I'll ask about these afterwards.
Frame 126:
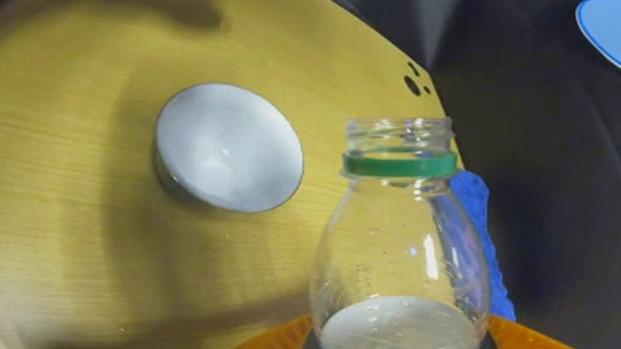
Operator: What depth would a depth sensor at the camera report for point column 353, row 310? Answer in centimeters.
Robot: The depth of point column 353, row 310 is 9.1cm.
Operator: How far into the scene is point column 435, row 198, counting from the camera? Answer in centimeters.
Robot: Seen from the camera, point column 435, row 198 lies at a depth of 9.0cm.
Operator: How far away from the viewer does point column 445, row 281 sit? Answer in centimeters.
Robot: From the lens, point column 445, row 281 is about 8.5cm away.
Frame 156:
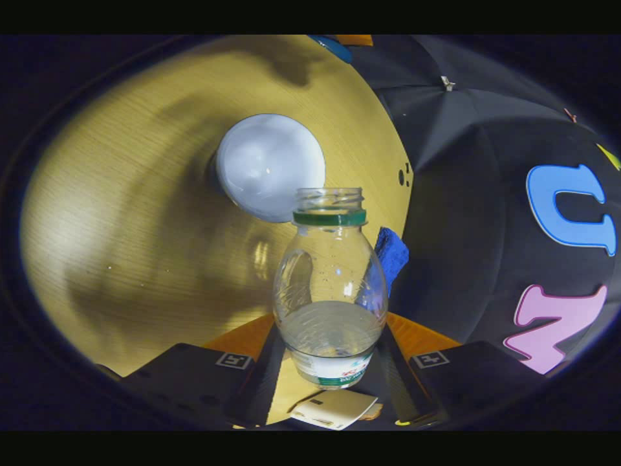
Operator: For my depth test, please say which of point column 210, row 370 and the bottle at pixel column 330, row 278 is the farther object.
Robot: Out of point column 210, row 370 and the bottle at pixel column 330, row 278, the one further from the camera is the bottle at pixel column 330, row 278.
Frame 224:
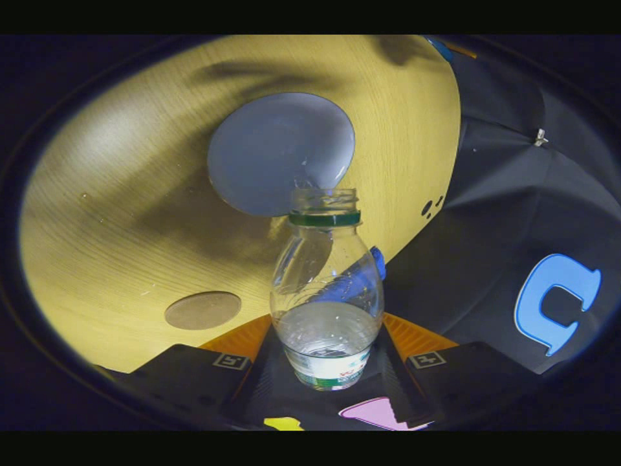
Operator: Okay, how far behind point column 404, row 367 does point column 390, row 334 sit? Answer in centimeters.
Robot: The additional distance from the camera to point column 390, row 334, beyond point column 404, row 367, is 3.2cm.
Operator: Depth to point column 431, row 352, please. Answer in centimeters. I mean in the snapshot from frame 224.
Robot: Relative to the camera, point column 431, row 352 sits at a depth of 6.8cm.
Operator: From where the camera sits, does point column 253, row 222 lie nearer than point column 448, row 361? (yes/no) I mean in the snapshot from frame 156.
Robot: No
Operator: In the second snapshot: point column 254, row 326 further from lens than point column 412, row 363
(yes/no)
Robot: Yes
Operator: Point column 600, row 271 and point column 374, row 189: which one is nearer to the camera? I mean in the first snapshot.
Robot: Weighing point column 600, row 271 against point column 374, row 189 for camera distance, the nearer is point column 374, row 189.
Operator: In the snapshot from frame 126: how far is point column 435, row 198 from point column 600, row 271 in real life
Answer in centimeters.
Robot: Point column 600, row 271 and point column 435, row 198 are 49.0cm apart.
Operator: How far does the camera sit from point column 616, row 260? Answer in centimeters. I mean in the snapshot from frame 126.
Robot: Relative to the camera, point column 616, row 260 sits at a depth of 32.5cm.
